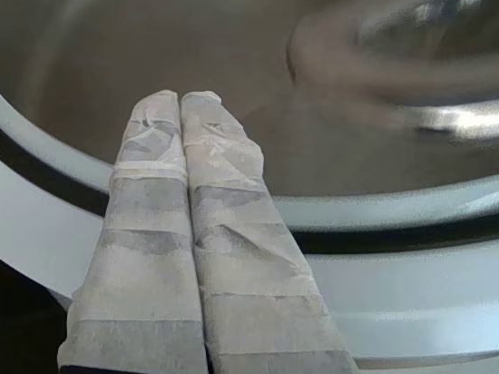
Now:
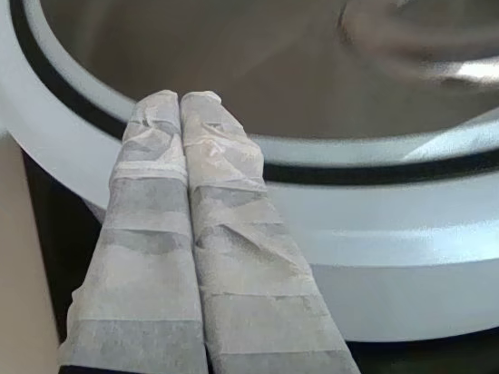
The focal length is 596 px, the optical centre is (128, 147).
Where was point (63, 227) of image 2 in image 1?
[3, 274]
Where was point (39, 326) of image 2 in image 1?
out of view
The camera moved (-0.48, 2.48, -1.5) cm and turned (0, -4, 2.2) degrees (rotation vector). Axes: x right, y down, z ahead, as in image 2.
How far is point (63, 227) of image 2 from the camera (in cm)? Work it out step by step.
In image 1: (3, 274)
Lens distortion: small
With the camera's turn undone = (3, 274) rotated by (0, 4, -2.2) degrees = (51, 276)
Shift in y = 276 - 227 = 49 px
Pixels from centre = 276 - 147 = 129 px
Depth = (focal length * move down - pixels from centre * move ahead) / shift = (596 * 2.48 - 129 * (-1.5)) / 49 = (1478.08 - (-193.5)) / 49 = 1671.58 / 49 = 34.1 cm
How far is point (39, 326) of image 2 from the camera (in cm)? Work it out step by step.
In image 1: out of view, so can't triangulate
Estimated depth ≈ 30.8 cm
